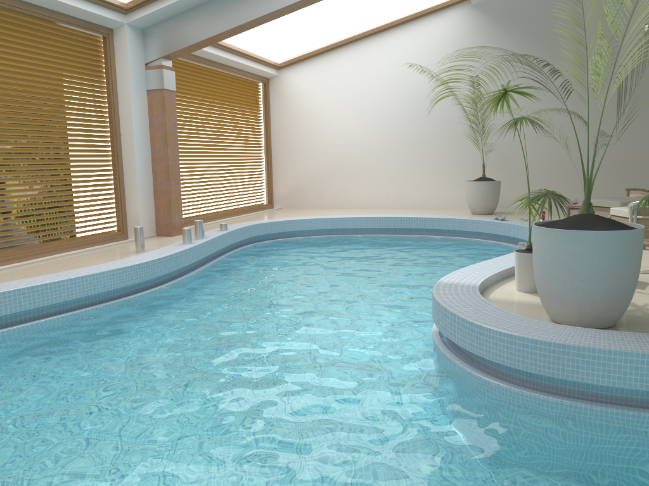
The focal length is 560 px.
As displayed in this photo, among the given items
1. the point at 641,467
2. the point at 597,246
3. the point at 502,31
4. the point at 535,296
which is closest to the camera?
the point at 641,467

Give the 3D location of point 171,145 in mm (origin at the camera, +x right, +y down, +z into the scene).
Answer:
(-2304, -1474, 8460)

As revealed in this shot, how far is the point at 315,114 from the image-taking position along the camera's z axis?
501 inches

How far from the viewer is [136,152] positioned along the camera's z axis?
816 centimetres

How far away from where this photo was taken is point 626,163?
10865 millimetres

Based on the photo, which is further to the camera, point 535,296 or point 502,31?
point 502,31

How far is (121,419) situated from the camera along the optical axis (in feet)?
9.91

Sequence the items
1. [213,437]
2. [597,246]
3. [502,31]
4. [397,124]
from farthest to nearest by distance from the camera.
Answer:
1. [397,124]
2. [502,31]
3. [597,246]
4. [213,437]

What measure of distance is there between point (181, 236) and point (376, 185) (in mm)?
5275

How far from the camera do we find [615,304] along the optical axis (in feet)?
11.3

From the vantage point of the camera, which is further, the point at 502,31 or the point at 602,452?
the point at 502,31

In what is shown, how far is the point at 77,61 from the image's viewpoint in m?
7.63

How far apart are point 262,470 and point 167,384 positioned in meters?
1.22

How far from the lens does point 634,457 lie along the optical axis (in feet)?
8.27

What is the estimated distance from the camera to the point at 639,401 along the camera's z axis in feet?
9.96

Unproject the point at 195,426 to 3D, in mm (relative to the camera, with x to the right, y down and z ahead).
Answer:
(-670, 954, 2921)

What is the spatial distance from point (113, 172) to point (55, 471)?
247 inches

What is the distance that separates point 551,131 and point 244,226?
650 cm

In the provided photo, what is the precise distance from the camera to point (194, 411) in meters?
3.09

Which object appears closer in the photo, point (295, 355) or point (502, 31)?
point (295, 355)

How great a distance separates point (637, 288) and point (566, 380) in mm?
1913

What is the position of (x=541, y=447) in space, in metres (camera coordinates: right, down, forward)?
(1.02, 0.96, 2.63)

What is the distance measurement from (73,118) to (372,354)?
5765mm
